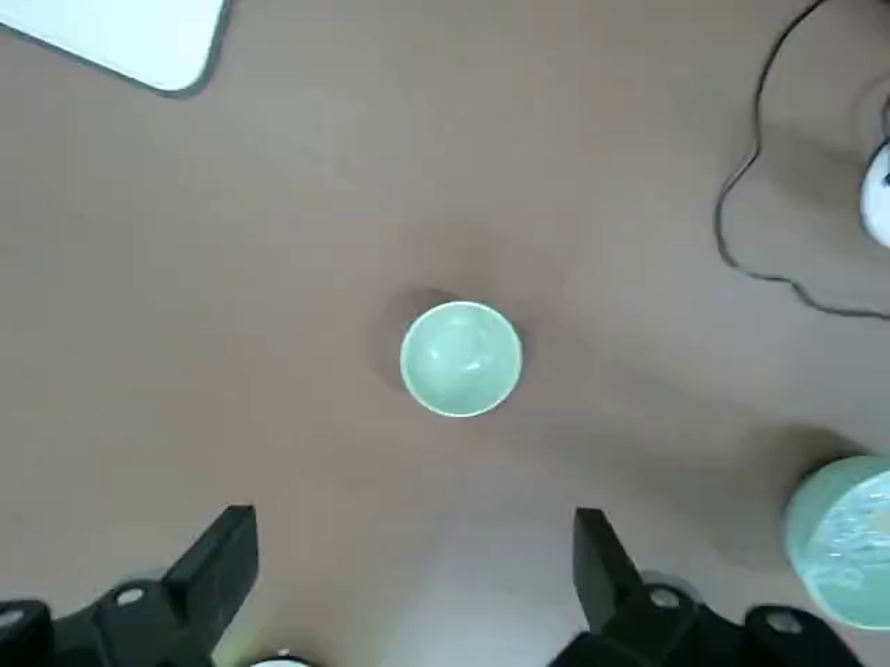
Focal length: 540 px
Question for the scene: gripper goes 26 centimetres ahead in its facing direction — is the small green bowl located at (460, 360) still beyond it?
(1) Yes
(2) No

1

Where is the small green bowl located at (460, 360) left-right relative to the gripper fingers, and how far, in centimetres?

1.6 centimetres to the right

